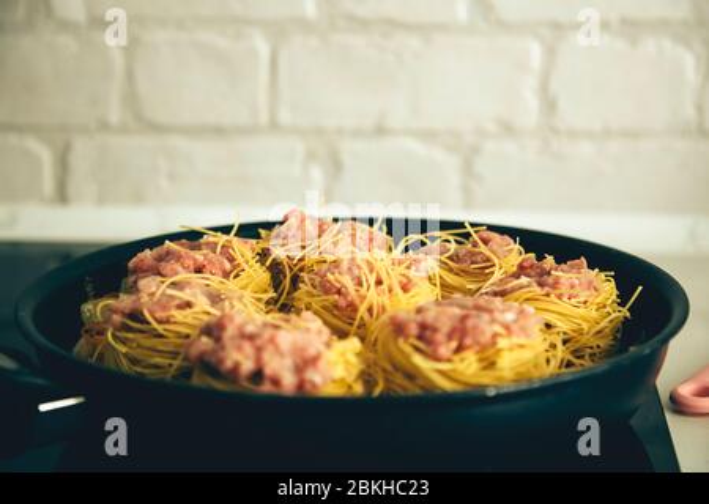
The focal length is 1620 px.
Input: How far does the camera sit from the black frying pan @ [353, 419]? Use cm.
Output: 66.4cm.
